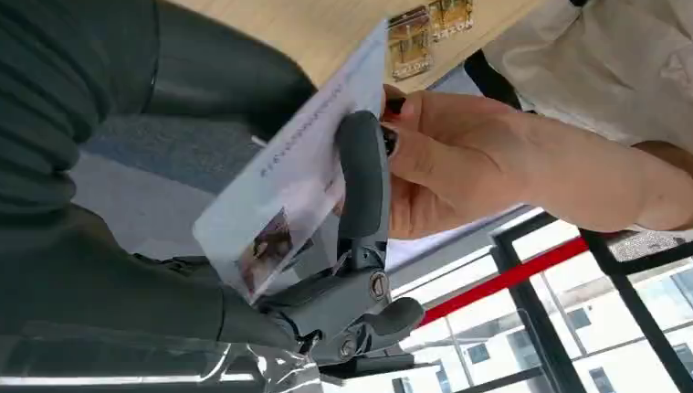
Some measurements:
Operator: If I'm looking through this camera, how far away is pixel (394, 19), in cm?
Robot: Approx. 47 cm
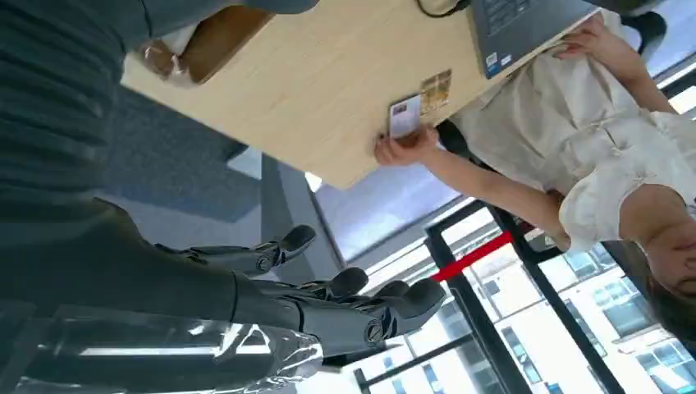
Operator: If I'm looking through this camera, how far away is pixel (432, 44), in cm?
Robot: Approx. 48 cm
